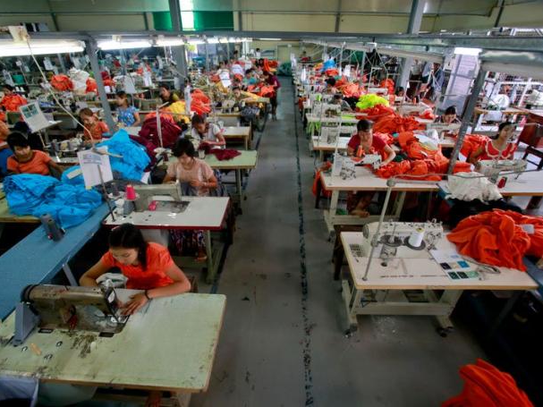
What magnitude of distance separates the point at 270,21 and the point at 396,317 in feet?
57.0

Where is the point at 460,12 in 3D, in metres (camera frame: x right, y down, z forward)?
(9.03, -9.16, 13.65)

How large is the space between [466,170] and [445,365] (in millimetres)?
2401

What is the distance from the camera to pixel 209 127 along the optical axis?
4.79 metres

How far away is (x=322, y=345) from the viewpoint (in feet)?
8.70

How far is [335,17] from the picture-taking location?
1561 centimetres

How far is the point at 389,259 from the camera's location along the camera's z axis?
2336mm

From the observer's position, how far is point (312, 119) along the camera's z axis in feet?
21.1

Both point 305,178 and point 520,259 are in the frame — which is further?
point 305,178

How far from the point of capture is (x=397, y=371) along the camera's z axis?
245cm

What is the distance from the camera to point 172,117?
19.2 feet

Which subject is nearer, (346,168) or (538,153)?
(346,168)

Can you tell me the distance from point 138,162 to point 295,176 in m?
2.97

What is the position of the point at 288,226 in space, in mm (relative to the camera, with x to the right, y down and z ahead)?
(254, 343, 4267)

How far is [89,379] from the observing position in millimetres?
1505

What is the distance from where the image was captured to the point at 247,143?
19.7 ft

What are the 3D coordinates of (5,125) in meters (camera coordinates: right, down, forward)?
(-4.73, -1.39, 5.19)

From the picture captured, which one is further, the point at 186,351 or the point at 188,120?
the point at 188,120

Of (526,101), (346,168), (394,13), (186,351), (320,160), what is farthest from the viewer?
(394,13)

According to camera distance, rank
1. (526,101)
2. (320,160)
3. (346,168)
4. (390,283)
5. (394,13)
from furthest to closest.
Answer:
(394,13) → (526,101) → (320,160) → (346,168) → (390,283)

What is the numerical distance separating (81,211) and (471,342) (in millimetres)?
3928

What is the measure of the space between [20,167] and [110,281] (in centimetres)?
227

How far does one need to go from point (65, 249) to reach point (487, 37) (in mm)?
3921
